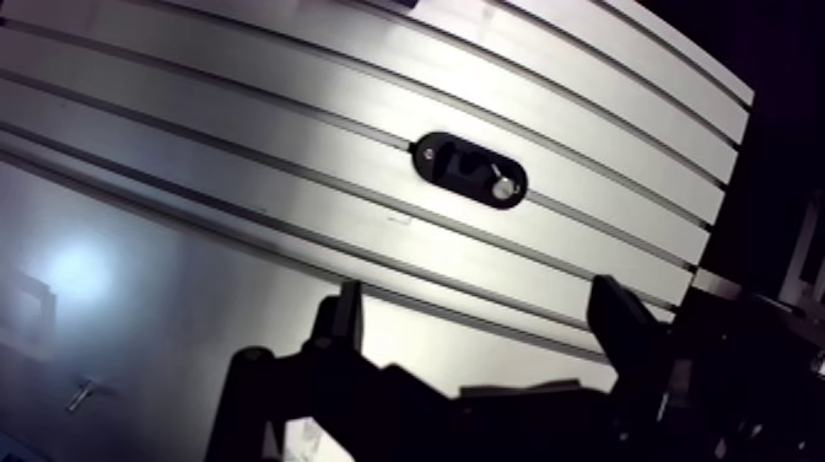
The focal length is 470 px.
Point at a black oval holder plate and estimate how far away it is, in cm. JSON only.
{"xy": [453, 162], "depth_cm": 36.7}
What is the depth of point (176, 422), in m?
0.418
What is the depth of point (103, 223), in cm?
36.5
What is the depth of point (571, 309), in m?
0.444
